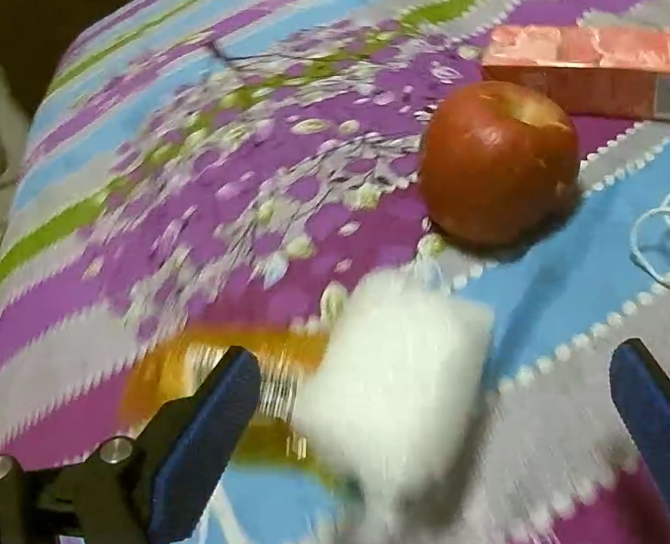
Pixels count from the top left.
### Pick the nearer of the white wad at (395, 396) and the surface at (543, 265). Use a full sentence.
In this photo, of the white wad at (395, 396) and the surface at (543, 265), the one closer to the camera is the white wad at (395, 396).

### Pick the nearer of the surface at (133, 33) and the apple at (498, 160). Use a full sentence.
In this photo, of the surface at (133, 33) and the apple at (498, 160), the one closer to the camera is the apple at (498, 160).

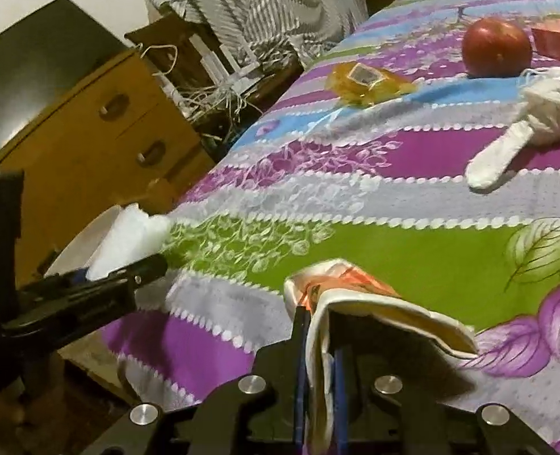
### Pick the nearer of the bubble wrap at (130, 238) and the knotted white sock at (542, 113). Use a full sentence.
In this photo, of the bubble wrap at (130, 238) and the knotted white sock at (542, 113), the one closer to the camera is the knotted white sock.

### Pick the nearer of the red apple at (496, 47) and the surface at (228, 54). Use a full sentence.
In this photo, of the red apple at (496, 47) and the surface at (228, 54), the one closer to the camera is the red apple at (496, 47).

